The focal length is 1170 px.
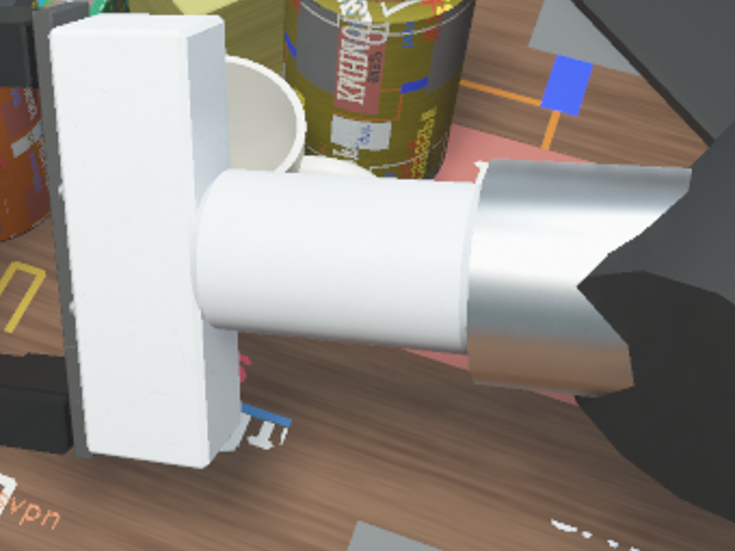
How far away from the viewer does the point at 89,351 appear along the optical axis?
0.320m

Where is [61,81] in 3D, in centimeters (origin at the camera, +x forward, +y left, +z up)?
(29.4, 7.9, 5.0)

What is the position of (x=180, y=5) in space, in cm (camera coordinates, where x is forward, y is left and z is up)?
(47.8, 7.7, 11.2)

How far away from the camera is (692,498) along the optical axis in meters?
0.288

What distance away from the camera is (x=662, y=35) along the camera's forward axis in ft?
1.825

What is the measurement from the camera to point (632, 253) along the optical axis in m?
0.258

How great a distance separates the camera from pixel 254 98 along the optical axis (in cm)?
45.1

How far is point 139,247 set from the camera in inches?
12.02

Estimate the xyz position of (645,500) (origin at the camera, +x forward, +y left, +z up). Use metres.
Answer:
(0.433, -0.099, -0.081)

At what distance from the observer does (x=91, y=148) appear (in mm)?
299

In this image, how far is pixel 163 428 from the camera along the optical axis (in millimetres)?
323

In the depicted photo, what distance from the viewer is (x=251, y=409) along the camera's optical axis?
44.1cm
